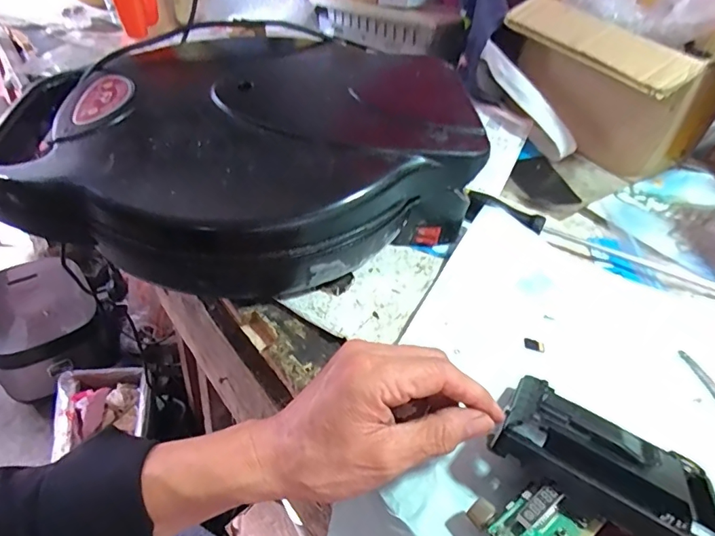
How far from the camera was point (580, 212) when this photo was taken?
1.784ft

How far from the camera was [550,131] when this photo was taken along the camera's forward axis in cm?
59.4

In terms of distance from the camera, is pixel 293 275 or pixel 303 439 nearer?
pixel 303 439

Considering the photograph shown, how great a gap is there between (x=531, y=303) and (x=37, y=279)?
113.3 centimetres

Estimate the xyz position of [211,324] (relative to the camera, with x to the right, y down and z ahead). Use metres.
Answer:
(-0.144, 0.056, 0.464)

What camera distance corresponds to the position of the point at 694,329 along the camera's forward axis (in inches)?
16.72

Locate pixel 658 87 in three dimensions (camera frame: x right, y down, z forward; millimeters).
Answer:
(284, -172, 484)

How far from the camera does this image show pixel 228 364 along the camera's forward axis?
47.9 cm

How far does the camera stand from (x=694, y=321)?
43.3 cm

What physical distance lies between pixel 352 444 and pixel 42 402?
3.563 ft

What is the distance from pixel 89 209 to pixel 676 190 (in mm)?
609

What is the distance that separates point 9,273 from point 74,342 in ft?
0.84

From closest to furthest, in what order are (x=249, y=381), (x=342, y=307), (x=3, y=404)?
1. (x=342, y=307)
2. (x=249, y=381)
3. (x=3, y=404)

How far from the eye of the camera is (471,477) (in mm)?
302

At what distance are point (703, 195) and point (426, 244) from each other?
335mm

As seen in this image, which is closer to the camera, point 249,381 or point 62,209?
point 62,209

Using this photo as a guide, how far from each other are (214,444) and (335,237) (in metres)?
0.16

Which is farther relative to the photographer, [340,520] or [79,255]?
[79,255]

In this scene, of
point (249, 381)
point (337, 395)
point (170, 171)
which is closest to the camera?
point (337, 395)

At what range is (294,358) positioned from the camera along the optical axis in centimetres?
35.9

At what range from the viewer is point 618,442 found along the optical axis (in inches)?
11.42

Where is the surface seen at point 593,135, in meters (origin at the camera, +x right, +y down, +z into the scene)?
(0.277, -0.157, 0.595)

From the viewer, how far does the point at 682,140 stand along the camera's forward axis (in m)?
0.58
